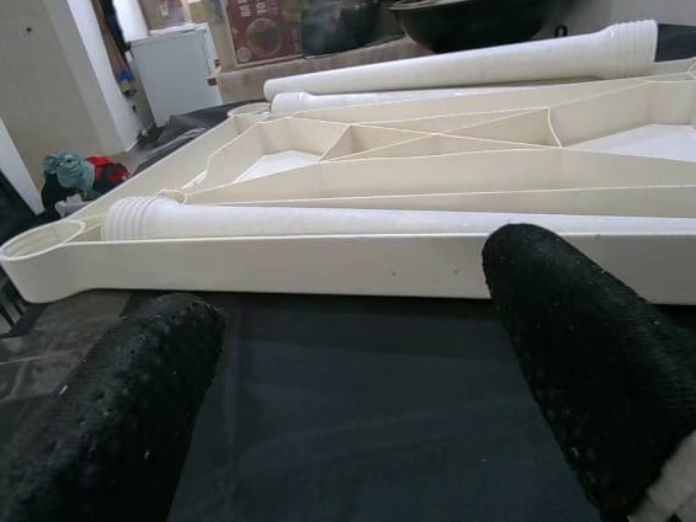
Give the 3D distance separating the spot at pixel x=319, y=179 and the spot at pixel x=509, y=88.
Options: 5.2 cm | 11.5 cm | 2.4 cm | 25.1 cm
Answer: 25.1 cm
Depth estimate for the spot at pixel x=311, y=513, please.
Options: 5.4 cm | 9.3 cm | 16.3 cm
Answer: 16.3 cm
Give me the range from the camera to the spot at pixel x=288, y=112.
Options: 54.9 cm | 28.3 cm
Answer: 54.9 cm
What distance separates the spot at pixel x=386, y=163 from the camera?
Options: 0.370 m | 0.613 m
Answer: 0.370 m
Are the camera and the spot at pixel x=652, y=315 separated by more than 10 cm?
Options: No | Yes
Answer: No
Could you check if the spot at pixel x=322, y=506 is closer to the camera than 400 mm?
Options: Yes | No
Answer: Yes
